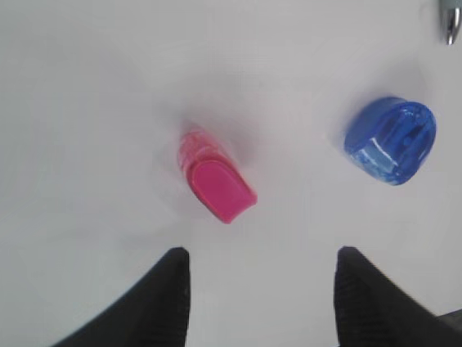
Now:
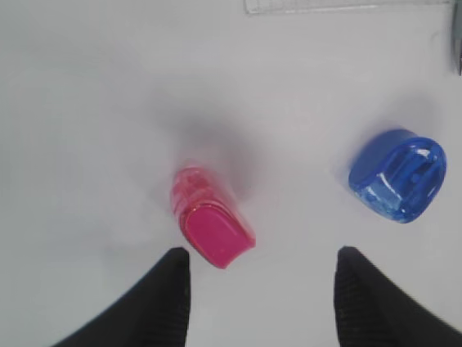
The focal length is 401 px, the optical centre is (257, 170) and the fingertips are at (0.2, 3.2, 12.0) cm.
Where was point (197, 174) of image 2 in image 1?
[201, 135]
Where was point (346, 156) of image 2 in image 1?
[340, 123]
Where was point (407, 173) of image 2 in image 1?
[399, 137]
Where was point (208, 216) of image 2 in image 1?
[213, 170]
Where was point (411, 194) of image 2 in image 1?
[403, 157]
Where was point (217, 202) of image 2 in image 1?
[221, 158]
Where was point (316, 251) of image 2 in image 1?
[314, 214]
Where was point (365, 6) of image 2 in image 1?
out of view
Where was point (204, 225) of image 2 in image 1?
[209, 179]
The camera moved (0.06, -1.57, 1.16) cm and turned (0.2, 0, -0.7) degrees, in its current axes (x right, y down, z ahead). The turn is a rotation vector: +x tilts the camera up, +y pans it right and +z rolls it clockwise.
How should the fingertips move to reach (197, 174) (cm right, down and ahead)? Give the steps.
Same point in image 1: (201, 135)
Lens distortion: small
With the camera's turn undone = (201, 135) rotated by (-0.2, 0, 0.7) degrees = (201, 136)
Parallax in y = 136 − 174 = -38 px
Pixels from centre = 136 − 170 = -34 px
Depth = (focal length × move down − pixels from centre × move ahead) / parallax = (401 × (-1.57) − (-34) × 1.16) / (-38) = (-629.57 − (-39.44)) / (-38) = -590.13 / (-38) = 15.5 cm
Right of the camera = (x − centre x) × depth / focal length = (197 − 257) × 15.5 / 401 = -2.3 cm
Down from the camera = (y − centre y) × depth / focal length = (174 − 170) × 15.5 / 401 = 0.2 cm
From the fingertips = (right, down, depth) − fingertips = (-2.3, 0.2, 15.5) − (0.2, 3.2, 12.0) = (-2.5, -3.0, 3.5) cm
Between the fingers? no
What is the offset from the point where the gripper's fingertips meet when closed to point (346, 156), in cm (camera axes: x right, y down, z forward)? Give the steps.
Same point in image 1: (340, 123)
Lens distortion: small
With the camera's turn undone = (340, 123) rotated by (-0.2, 0, 0.7) degrees = (341, 125)
Parallax in y = 125 − 156 = -31 px
Pixels from centre = 125 − 170 = -45 px
Depth = (focal length × move down − pixels from centre × move ahead) / parallax = (401 × (-1.57) − (-45) × 1.16) / (-31) = (-629.57 − (-52.2)) / (-31) = -577.37 / (-31) = 18.6 cm
Right of the camera = (x − centre x) × depth / focal length = (346 − 257) × 18.6 / 401 = 4.1 cm
Down from the camera = (y − centre y) × depth / focal length = (156 − 170) × 18.6 / 401 = -0.6 cm
From the fingertips = (right, down, depth) − fingertips = (4.1, -0.6, 18.6) − (0.2, 3.2, 12.0) = (3.9, -3.8, 6.6) cm
Between the fingers? no
